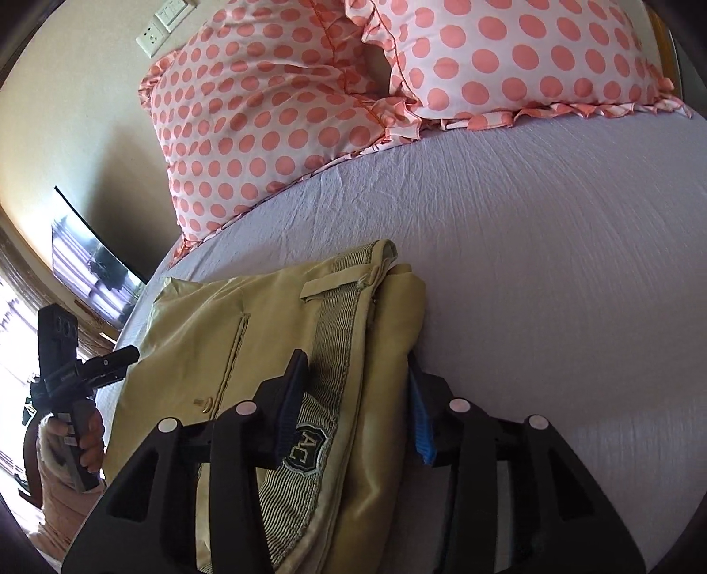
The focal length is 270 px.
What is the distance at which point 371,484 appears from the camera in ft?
0.264

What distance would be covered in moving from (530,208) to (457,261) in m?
0.064

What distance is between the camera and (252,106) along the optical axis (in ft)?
1.038

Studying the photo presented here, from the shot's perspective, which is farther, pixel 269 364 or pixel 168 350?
pixel 168 350

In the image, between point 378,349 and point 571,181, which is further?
point 571,181

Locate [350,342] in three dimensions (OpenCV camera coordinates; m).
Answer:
(-0.001, 0.023, 0.112)

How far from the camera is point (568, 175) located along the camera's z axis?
0.453ft

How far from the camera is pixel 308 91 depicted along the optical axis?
31.3cm

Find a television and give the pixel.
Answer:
[92,261]

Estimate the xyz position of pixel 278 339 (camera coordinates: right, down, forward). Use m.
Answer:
(-0.041, 0.029, 0.145)

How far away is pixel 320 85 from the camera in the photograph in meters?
0.316

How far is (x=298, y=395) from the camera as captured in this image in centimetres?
9.8

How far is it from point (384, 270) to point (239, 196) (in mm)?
327

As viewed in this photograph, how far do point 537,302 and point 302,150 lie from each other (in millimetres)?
317

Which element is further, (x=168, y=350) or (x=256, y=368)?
(x=168, y=350)

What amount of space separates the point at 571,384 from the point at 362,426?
0.282 feet

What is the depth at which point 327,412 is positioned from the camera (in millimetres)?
99

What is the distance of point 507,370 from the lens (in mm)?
97
